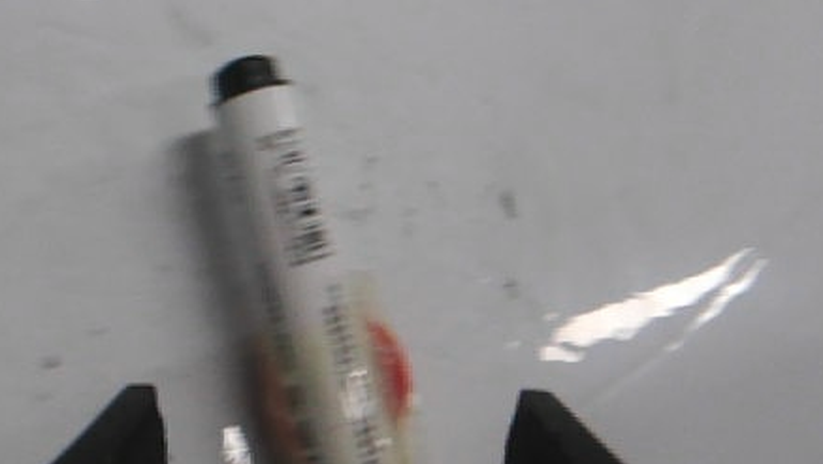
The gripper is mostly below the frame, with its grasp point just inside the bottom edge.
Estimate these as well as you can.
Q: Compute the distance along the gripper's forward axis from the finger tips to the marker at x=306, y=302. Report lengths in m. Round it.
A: 0.06
